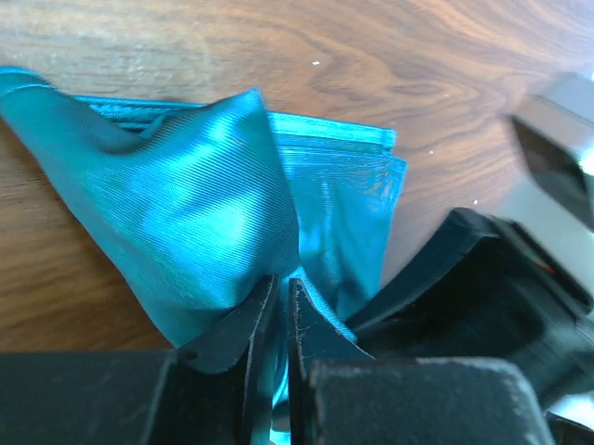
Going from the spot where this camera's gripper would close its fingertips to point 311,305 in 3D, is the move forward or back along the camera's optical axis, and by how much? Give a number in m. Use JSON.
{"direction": "back", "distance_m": 0.040}

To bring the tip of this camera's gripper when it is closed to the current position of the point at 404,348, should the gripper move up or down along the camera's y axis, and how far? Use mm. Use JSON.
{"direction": "down", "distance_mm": 27}

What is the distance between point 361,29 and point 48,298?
6.36 inches

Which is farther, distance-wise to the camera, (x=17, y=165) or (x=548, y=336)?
(x=548, y=336)

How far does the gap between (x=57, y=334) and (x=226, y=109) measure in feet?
0.276

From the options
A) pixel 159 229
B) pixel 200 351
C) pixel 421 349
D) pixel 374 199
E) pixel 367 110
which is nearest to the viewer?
pixel 200 351

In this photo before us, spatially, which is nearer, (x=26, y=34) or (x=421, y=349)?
(x=26, y=34)

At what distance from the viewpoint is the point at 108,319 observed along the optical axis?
11.6cm

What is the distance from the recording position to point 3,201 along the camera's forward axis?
91 mm

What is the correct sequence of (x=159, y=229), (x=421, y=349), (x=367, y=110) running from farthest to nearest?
(x=367, y=110), (x=421, y=349), (x=159, y=229)

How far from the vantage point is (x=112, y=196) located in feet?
0.291

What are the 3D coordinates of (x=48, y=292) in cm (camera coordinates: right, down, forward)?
(-7.3, 1.9, 10.3)

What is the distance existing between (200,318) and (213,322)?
16mm

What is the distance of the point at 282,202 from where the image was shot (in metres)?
0.132

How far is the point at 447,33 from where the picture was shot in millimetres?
216

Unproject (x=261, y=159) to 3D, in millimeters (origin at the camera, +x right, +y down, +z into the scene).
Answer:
(-14, -22, 119)

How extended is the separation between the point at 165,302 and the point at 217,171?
4.1 centimetres

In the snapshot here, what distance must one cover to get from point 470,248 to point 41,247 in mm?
144

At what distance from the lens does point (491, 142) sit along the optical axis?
30.7cm

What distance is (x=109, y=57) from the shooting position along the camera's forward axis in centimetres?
9.9

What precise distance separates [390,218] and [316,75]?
10.1 centimetres

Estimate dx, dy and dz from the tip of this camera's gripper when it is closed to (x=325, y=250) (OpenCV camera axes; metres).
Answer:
(0.019, -0.012, 0.031)

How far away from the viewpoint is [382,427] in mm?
35

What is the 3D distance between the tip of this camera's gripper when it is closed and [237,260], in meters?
0.038

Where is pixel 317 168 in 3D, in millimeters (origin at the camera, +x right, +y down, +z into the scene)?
(7, -26, 165)

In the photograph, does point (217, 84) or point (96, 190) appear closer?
point (96, 190)

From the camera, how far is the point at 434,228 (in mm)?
269
